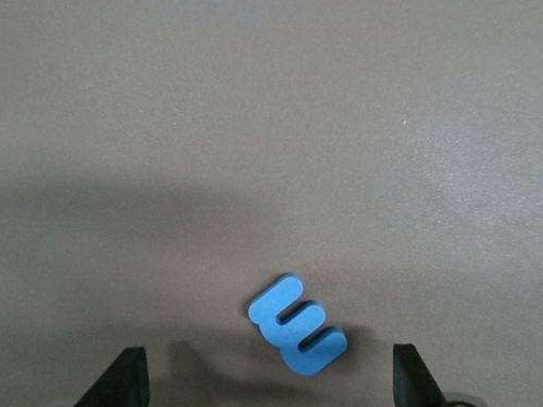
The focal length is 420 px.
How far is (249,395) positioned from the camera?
17.0cm

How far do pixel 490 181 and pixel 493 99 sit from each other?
3.3 cm

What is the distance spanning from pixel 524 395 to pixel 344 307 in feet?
0.272

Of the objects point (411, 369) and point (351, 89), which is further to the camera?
point (351, 89)

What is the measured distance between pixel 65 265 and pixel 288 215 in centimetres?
9.3

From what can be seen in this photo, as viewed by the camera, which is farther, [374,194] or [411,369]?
[374,194]

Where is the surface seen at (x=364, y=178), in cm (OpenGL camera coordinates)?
(3.8, 1.0, -16.6)

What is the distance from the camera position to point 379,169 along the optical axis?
0.166 metres

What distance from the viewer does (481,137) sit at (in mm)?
163

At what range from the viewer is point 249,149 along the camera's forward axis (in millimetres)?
169

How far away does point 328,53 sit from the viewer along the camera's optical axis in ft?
0.548

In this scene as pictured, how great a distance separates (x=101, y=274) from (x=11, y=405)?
65mm

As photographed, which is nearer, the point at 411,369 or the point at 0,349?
the point at 411,369

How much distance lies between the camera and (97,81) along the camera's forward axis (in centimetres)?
17.3

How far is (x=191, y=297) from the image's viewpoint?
6.75 inches

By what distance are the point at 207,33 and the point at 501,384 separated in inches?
7.36

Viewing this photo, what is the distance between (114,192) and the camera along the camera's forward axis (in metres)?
0.173

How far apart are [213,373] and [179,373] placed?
0.014 meters

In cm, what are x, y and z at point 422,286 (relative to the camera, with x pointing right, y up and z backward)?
(6.1, -3.4, -16.5)

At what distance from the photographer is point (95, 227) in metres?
0.174

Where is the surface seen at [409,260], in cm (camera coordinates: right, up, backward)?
(5.6, -2.3, -16.5)
